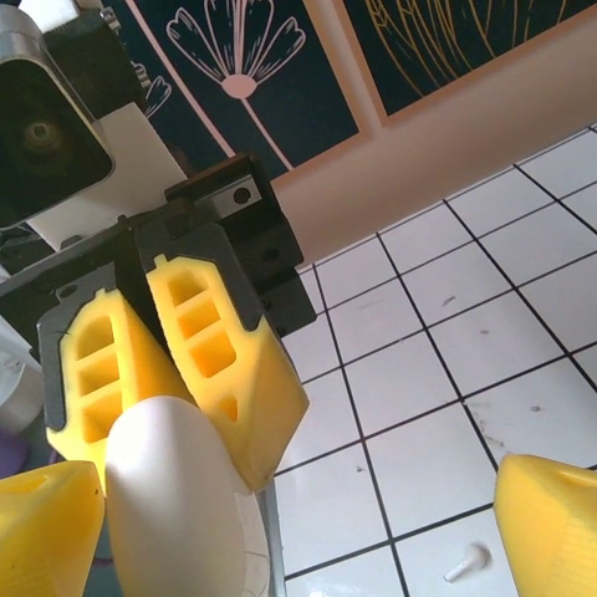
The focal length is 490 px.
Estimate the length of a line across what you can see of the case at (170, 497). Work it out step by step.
True size ~ 2.9 cm
Edges: (107, 499), (253, 495)
Size in pixels = sqrt((253 - 107)**2 + (499 - 495)**2) = 146 px
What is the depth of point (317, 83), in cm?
63.8
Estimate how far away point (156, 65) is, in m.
0.599
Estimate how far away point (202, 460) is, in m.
0.094
